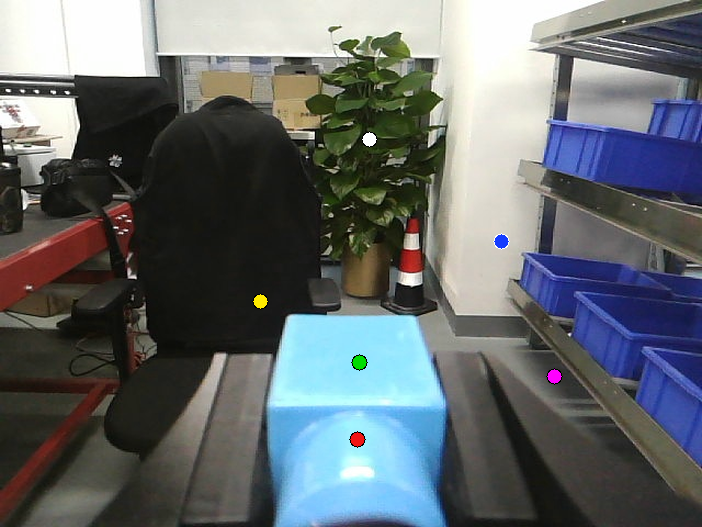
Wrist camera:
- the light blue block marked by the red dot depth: 8 cm
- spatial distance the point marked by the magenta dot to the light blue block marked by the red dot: 249 cm
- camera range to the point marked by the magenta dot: 235 cm
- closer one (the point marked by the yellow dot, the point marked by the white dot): the point marked by the yellow dot
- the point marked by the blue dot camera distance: 262 cm
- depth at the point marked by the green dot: 10 cm
